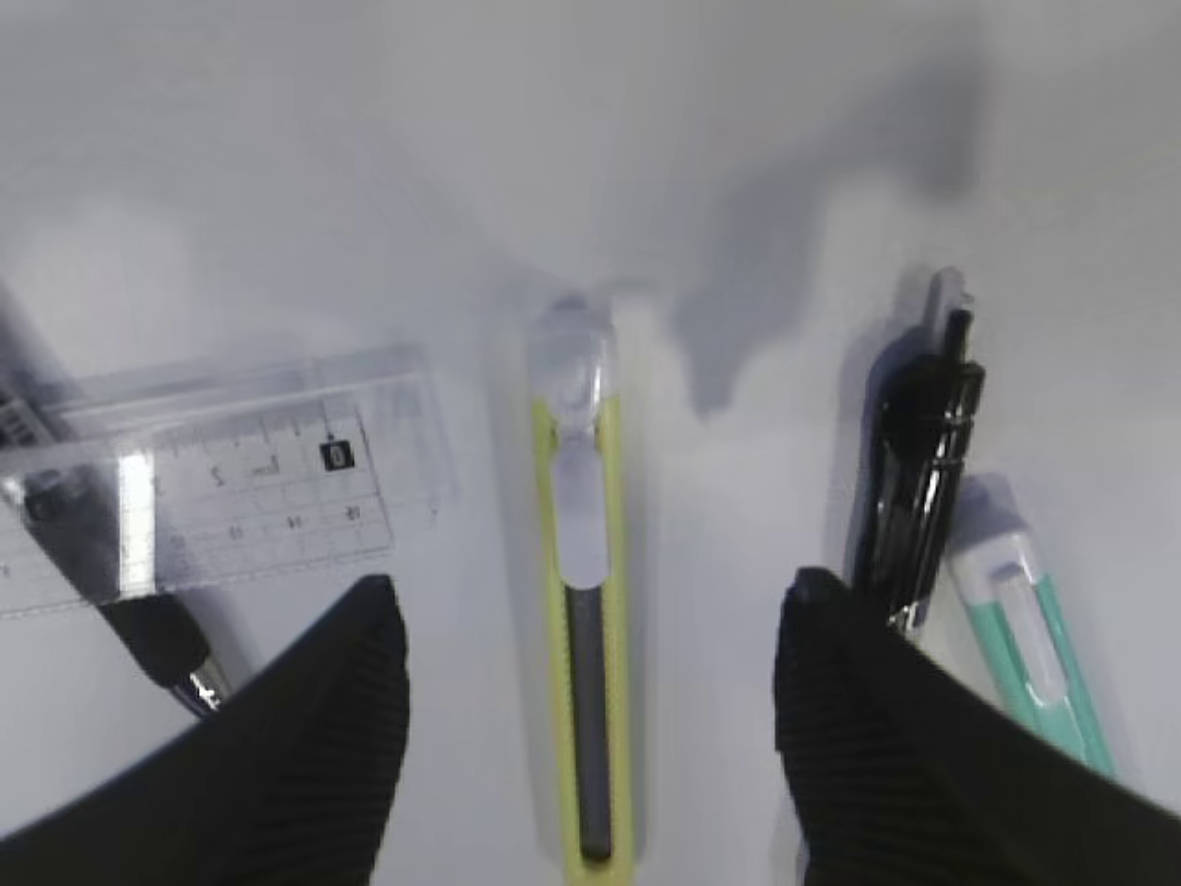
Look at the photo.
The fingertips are 4cm off the table.
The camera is 15cm above the table.
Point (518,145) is 0cm above the table.
